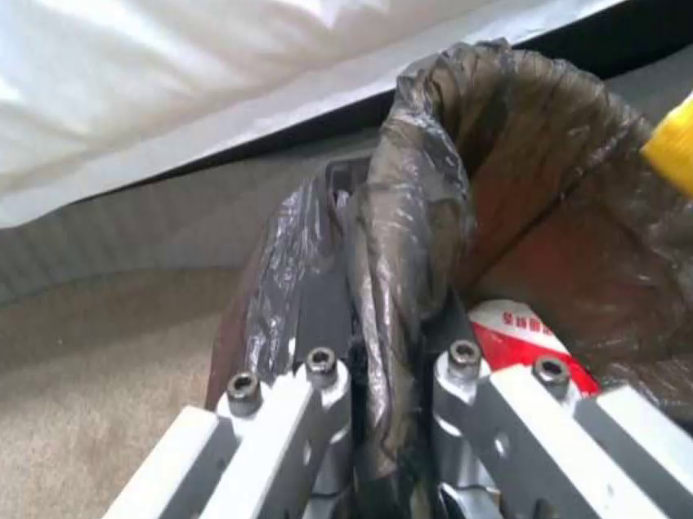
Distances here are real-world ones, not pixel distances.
Query: Quick check: how far is pixel x=484, y=113 from pixel x=114, y=42? Tell me briefly.
Result: Roughly 23.6 centimeters in a straight line.
Query: Quick check: how far is pixel x=160, y=295 from pixel x=143, y=56? Tell me briefly.
Result: Roughly 45.7 centimeters in a straight line.
Query: Quick check: how far is pixel x=163, y=153 from pixel x=156, y=41? Tell me briefly.
Result: Roughly 7.8 centimeters in a straight line.
Query: How far does pixel x=163, y=153 lie from the point of view of this shot? Tell me briefly.
Result: The depth is 32.0 centimeters.
Query: Estimate depth: pixel x=531, y=75. Tell me briefly.
Result: It's about 17.5 centimeters away.
Query: Can you tell how far pixel x=484, y=113 is from the camera? Tell me briefly.
Result: 17.6 centimeters, roughly.
Query: How far away does pixel x=156, y=41 sit from the point where this was shot? Tell me briefly.
Result: The depth is 26.0 centimeters.
Query: What's the depth to pixel x=114, y=42? Tell me briefly.
Result: About 25.5 centimeters from the camera.
